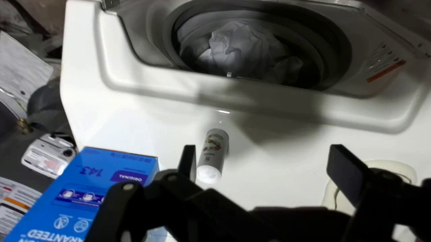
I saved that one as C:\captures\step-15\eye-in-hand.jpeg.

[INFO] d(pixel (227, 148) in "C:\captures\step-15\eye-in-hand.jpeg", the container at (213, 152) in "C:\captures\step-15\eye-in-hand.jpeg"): 3.2 inches
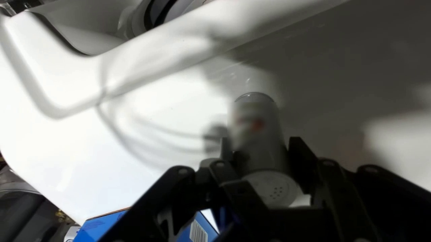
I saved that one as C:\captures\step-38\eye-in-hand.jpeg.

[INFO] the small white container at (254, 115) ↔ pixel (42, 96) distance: 9.2 inches
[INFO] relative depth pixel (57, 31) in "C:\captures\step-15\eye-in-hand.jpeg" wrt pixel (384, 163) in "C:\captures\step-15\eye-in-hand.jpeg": 37.9 inches
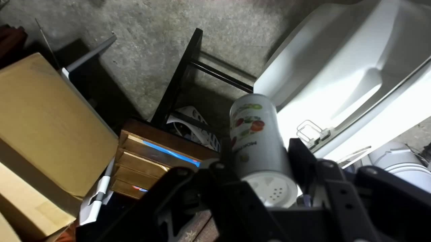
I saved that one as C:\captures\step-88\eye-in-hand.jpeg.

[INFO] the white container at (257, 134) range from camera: 6.1 inches
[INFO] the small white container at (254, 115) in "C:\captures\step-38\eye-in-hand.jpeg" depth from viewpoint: 7.0 inches
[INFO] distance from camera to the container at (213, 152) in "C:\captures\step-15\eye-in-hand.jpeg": 15.1 inches
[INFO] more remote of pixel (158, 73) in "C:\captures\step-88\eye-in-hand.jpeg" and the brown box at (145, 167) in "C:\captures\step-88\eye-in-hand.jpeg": Pixel (158, 73) in "C:\captures\step-88\eye-in-hand.jpeg"
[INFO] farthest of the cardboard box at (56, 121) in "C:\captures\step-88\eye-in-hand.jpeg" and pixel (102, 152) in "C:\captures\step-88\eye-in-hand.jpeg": Pixel (102, 152) in "C:\captures\step-88\eye-in-hand.jpeg"
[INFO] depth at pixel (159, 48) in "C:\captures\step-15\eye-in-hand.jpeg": 21.1 inches
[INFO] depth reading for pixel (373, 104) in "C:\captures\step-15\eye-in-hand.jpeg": 16.0 inches
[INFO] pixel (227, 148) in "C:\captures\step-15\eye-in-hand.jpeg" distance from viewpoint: 18.1 inches
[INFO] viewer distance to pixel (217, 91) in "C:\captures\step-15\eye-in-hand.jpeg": 16.8 inches
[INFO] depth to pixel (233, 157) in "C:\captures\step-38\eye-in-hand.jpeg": 5.8 inches
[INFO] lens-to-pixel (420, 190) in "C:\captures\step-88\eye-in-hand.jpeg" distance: 4.2 inches
